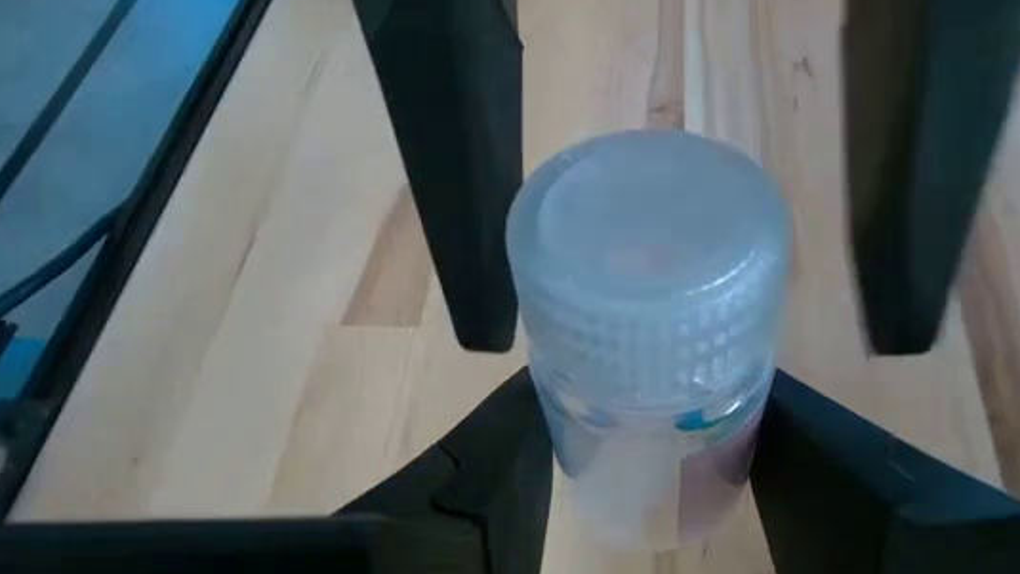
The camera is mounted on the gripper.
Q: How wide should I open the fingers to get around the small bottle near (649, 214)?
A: ~30 millimetres
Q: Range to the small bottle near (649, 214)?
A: ~69 millimetres
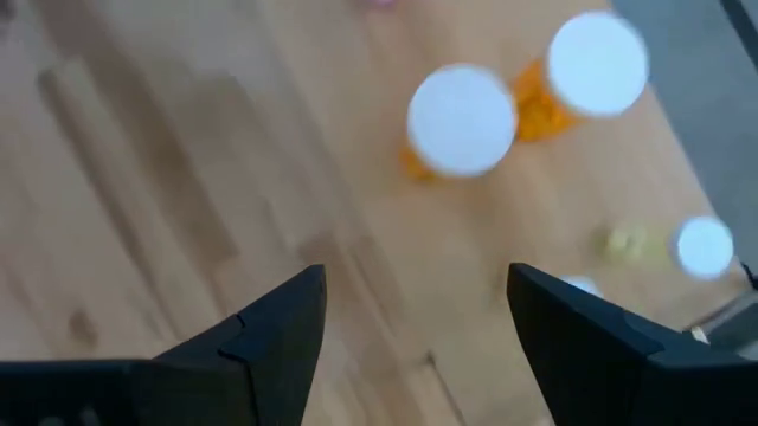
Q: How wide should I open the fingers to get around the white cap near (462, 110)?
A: ~46 millimetres
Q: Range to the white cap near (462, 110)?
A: ~158 millimetres
